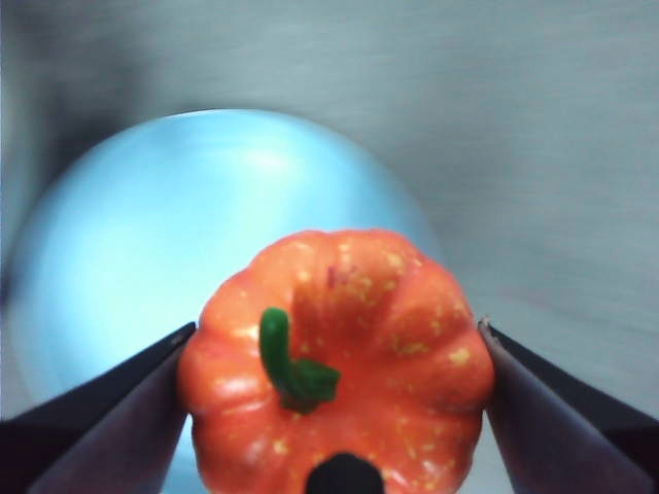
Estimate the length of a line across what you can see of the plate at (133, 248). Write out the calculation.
Physical size ≈ 21.0 cm
Edges: (12, 291), (375, 162)
Size in pixels = sqrt((375 - 12)^2 + (291 - 162)^2) = 385 px
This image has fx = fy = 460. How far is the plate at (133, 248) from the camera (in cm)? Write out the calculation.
Distance from the camera = focal length * physical size / size in pixels = 460 * 21.0 / 385 = 25.1 cm
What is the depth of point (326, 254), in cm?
10.7
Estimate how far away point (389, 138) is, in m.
0.290
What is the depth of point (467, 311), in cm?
11.2
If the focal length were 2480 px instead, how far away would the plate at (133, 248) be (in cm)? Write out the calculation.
Distance from the camera = focal length * physical size / size in pixels = 2480 * 21.0 / 385 = 135.3 cm
